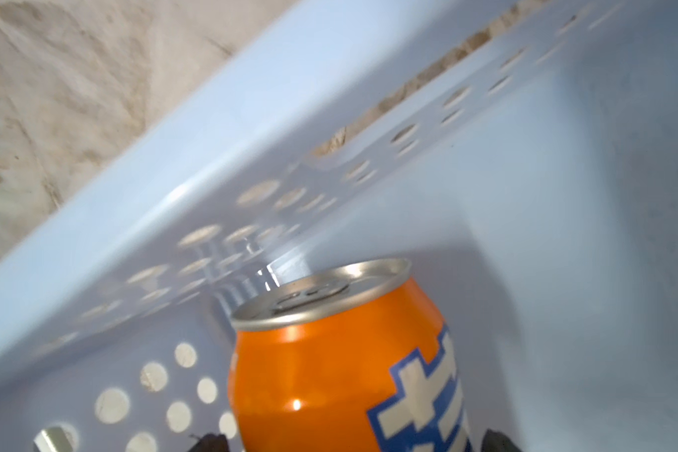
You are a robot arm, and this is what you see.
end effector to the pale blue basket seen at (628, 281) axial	1.4 inches
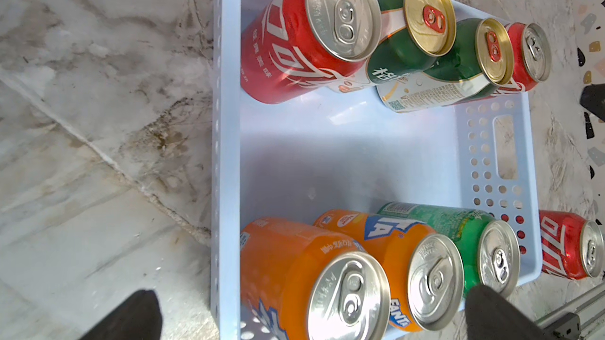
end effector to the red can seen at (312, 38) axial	4.3 inches
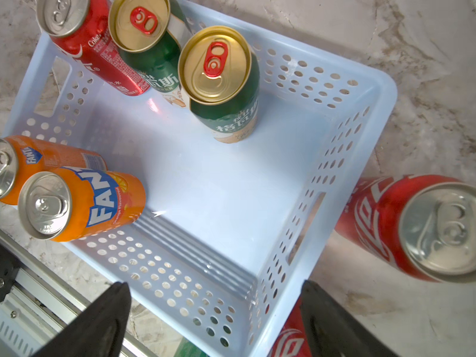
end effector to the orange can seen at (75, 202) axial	3.1 inches
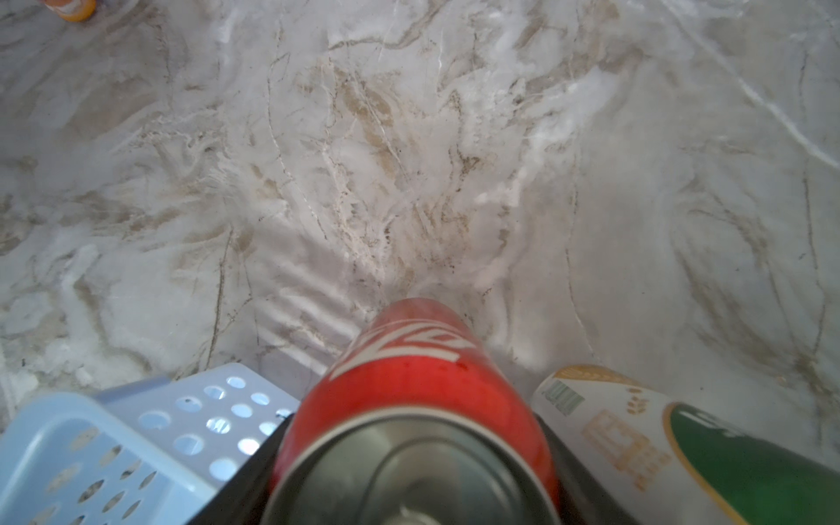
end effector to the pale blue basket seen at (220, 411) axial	0.8 inches
